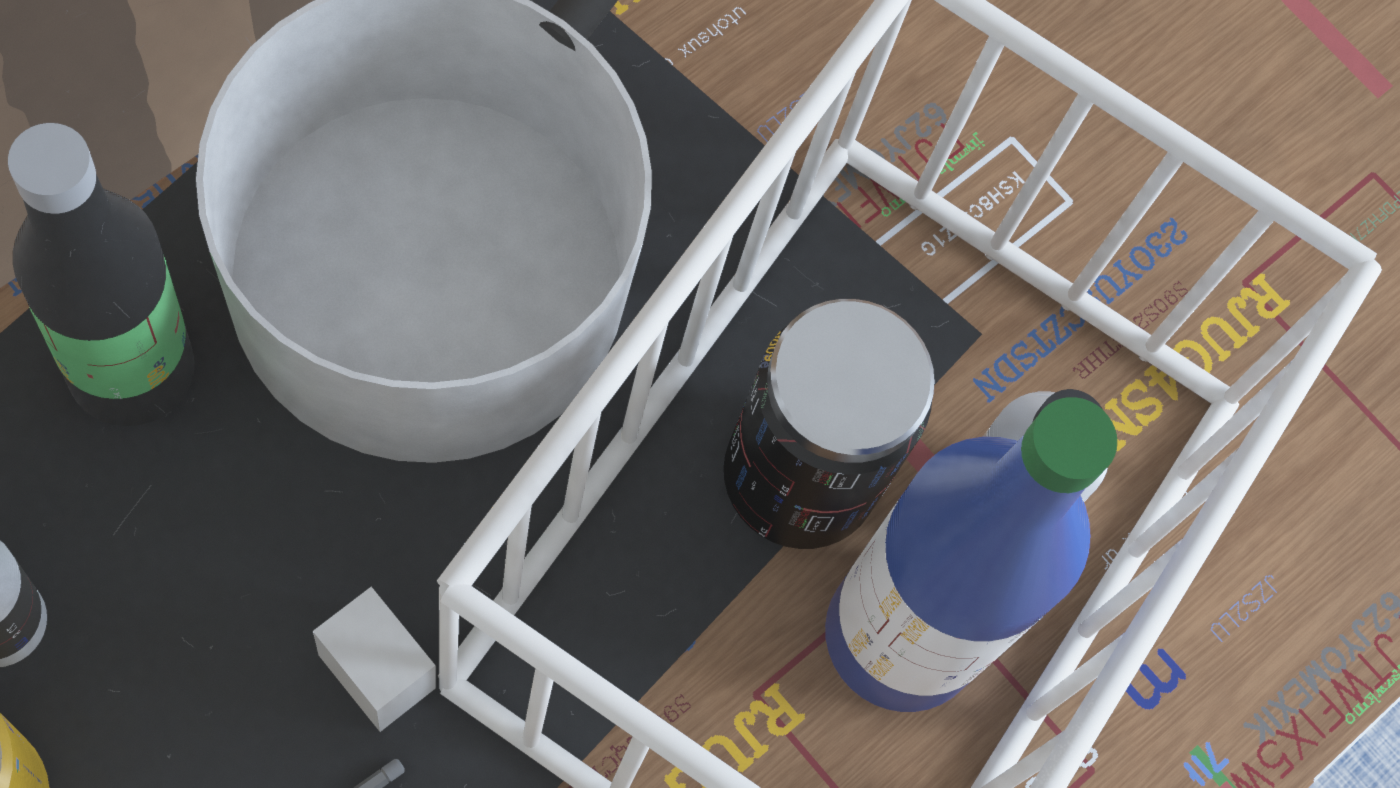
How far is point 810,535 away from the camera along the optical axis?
40.27 inches

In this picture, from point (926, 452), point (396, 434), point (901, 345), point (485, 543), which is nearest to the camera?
point (485, 543)

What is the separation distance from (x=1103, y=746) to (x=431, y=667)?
0.32 m

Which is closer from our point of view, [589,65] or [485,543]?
[485,543]

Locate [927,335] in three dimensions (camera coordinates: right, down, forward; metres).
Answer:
(0.114, -0.029, 1.096)

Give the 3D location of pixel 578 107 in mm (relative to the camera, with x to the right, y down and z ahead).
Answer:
(-58, -137, 1051)

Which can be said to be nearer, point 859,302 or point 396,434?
point 859,302

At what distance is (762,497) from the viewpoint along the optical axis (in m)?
1.00

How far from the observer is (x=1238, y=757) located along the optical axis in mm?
1042

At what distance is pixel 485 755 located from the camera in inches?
39.48

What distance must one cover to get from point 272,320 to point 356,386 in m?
0.13

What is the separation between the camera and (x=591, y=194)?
109.6cm

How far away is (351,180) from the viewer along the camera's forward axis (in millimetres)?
1084

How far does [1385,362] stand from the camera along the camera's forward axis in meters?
1.12

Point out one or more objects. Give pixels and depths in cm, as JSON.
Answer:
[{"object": "pot", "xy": [425, 217], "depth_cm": 108.2}]

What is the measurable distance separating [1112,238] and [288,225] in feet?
1.30

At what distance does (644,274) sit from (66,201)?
0.33 metres

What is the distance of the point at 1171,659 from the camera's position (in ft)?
3.46
